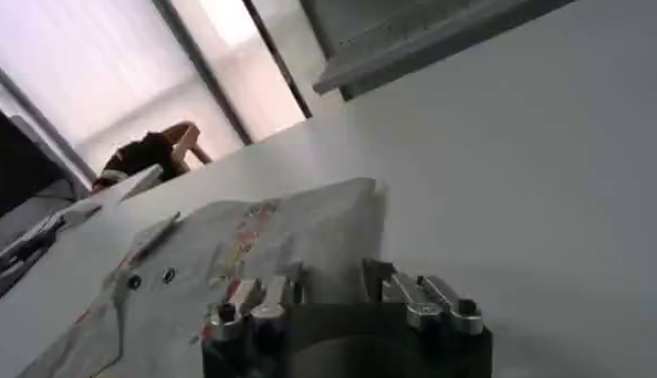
- pixel 530,107 z-depth: 313 mm
- camera range to pixel 35,263: 750 mm
- pixel 609,95 or pixel 124,130 farther away: pixel 124,130
- nearest to cam (pixel 258,98|pixel 60,305): pixel 60,305
- distance camera to pixel 190,106: 2020 mm
